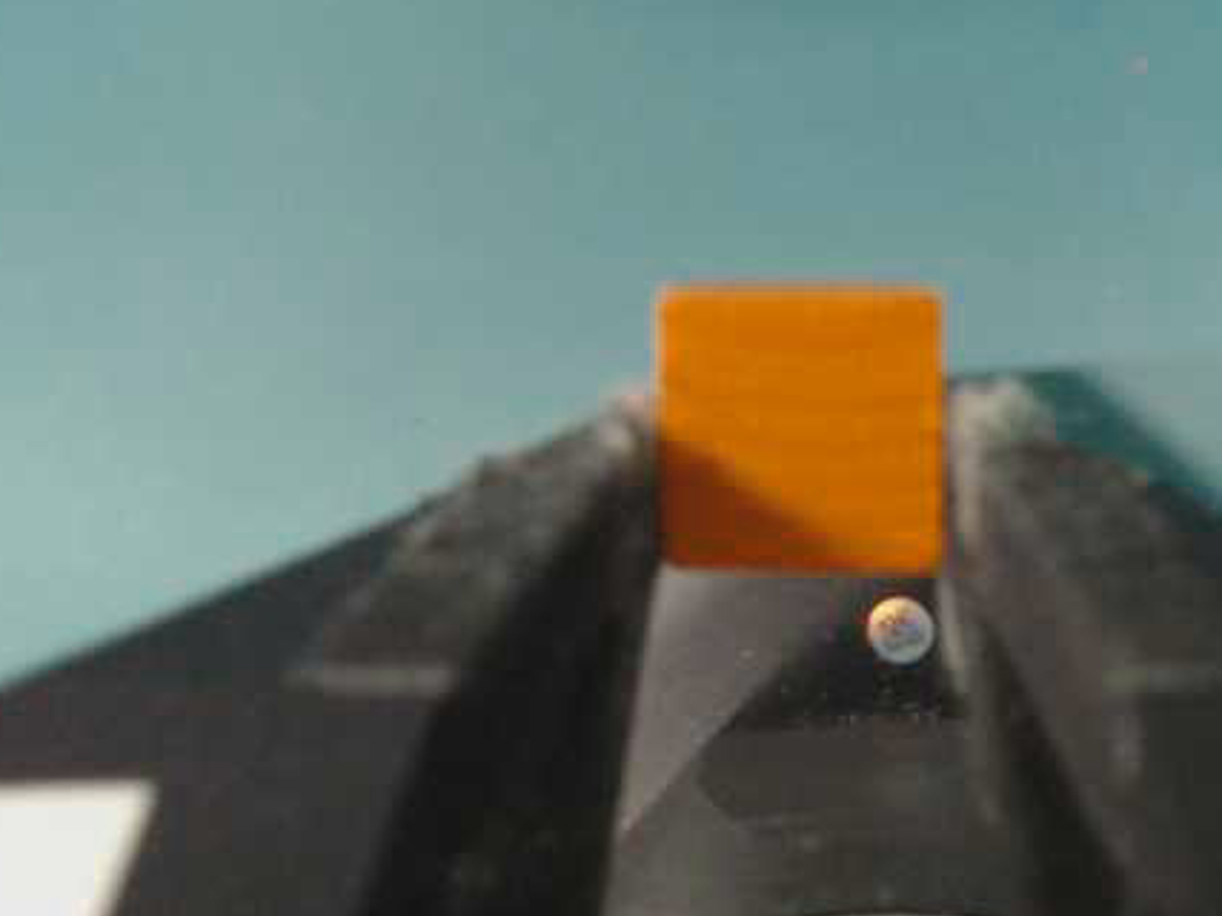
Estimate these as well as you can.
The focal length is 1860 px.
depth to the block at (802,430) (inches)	6.0
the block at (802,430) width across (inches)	0.9
